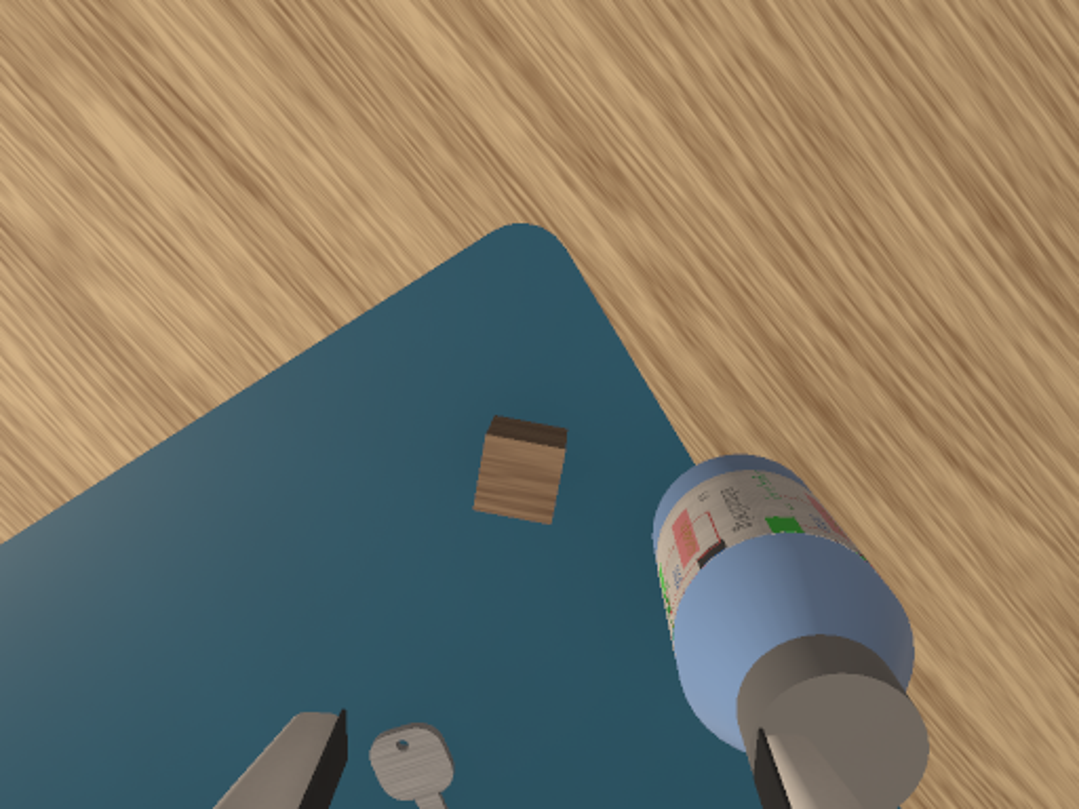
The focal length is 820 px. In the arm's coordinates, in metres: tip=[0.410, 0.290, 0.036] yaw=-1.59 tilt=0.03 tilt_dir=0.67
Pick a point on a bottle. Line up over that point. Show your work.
Bottle: at (787, 626)
Where the gripper would land: (567, 490)
Gap right in the image ≈ 0.042 m
Gap up in the image ≈ 0.004 m
Image right, in the arm's axes = (cos(yaw), sin(yaw)) = (cos(-1.59), sin(-1.59)) = (-0.019, -1.000)
Image up, in the arm's axes = (-sin(yaw), cos(yaw)) = (1.000, -0.019)
Move = gap right × image right + gap up × image up = 0.042 × (-0.019, -1.000) + 0.004 × (1.000, -0.019) = (0.003, -0.042) m
Goal = tip + move = (0.410, 0.290) + (0.003, -0.042) = (0.413, 0.248) m
Length of the move = √(0.003² + (-0.042)²) = 0.042 m
Lined up before the move (within 0.02 m)? 0.042 ≥ 0.02, so no
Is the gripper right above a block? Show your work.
Block: at (521, 468)
Where the gripper would land: (567, 490)
Gap right in the image ≈ -0.012 m
Gap up in the image ≈ 0.013 m
Image right, in the arm's axes = (cos(yaw), sin(yaw)) = (cos(-1.59), sin(-1.59)) = (-0.019, -1.000)
Image up, in the arm's axes = (-sin(yaw), cos(yaw)) = (1.000, -0.019)
Move = gap right × image right + gap up × image up = -0.012 × (-0.019, -1.000) + 0.013 × (1.000, -0.019) = (0.013, 0.012) m
Goal = tip + move = (0.410, 0.290) + (0.013, 0.012) = (0.423, 0.302) m
Length of the move = √(0.013² + 0.012²) = 0.018 m
Lined up (within 0.02 m)? 0.018 < 0.02, so yes
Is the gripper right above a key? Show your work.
Key: at (414, 763)
Where the gripper would land: (567, 490)
Gap right in the image ≈ -0.044 m
Gap up in the image ≈ -0.091 m
Image right, in the arm's axes = (cos(yaw), sin(yaw)) = (cos(-1.59), sin(-1.59)) = (-0.019, -1.000)
Image up, in the arm's axes = (-sin(yaw), cos(yaw)) = (1.000, -0.019)
Move = gap right × image right + gap up × image up = -0.044 × (-0.019, -1.000) + (-0.091) × (1.000, -0.019) = (-0.090, 0.046) m
Goal = tip + move = (0.410, 0.290) + (-0.090, 0.046) = (0.320, 0.336) m
Length of the move = √((-0.090)² + 0.046²) = 0.101 m
Lined up (within 0.02 m)? 0.101 ≥ 0.02, so no
